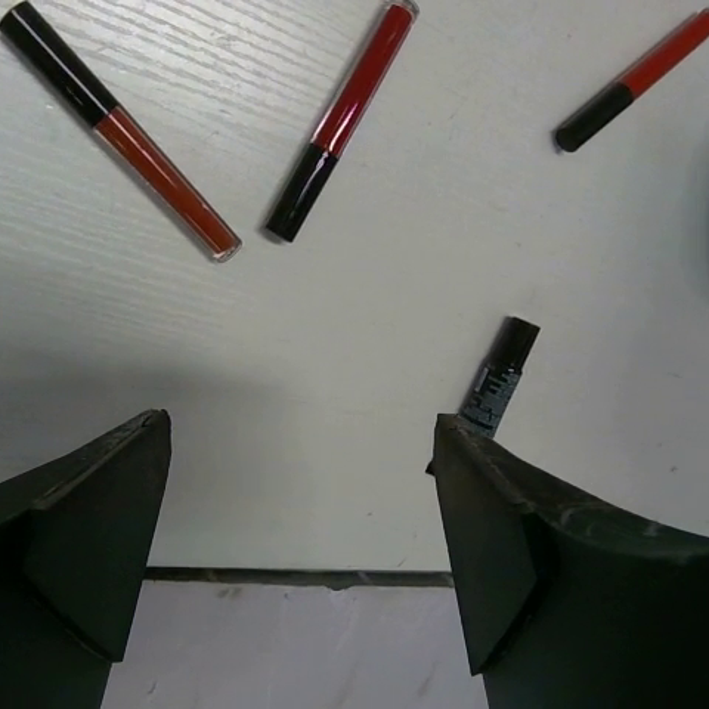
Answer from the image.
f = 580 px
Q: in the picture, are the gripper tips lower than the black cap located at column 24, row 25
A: yes
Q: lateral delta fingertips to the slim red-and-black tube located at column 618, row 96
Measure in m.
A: right 0.147 meters
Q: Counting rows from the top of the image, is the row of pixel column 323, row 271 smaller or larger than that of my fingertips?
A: smaller
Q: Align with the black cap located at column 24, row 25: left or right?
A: left
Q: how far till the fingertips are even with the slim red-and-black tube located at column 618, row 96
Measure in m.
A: 0.192 meters
